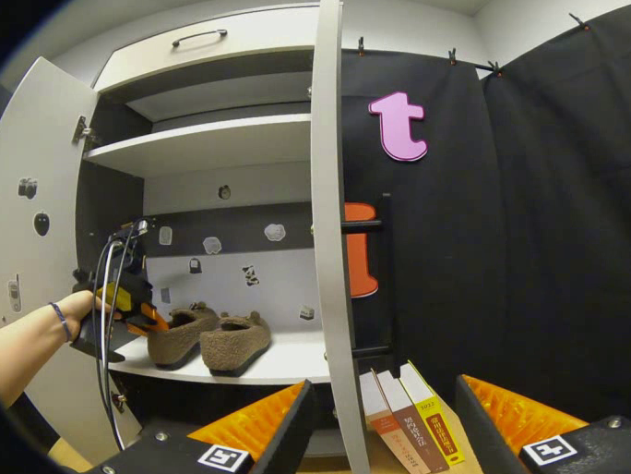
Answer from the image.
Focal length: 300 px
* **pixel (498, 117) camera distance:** 90.6cm
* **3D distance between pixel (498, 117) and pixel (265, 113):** 87.9cm
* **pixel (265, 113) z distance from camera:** 71.4cm
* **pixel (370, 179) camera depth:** 88.6cm
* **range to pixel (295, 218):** 73.2cm
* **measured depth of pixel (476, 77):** 90.3cm
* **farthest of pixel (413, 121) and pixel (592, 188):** Pixel (413, 121)
